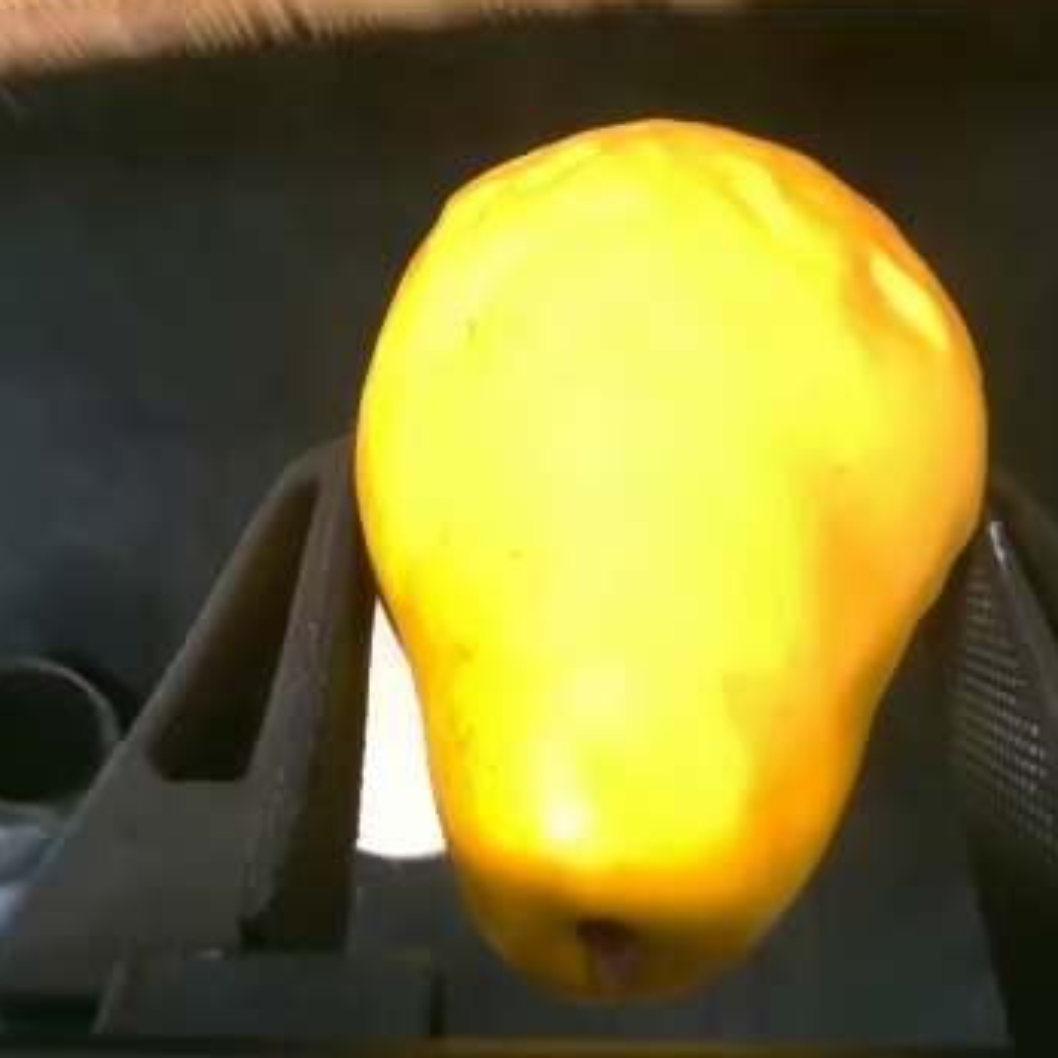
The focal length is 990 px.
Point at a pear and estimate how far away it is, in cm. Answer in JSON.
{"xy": [666, 541], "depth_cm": 8.7}
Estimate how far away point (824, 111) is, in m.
0.193
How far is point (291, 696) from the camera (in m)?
0.094
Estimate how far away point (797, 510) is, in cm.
9.0
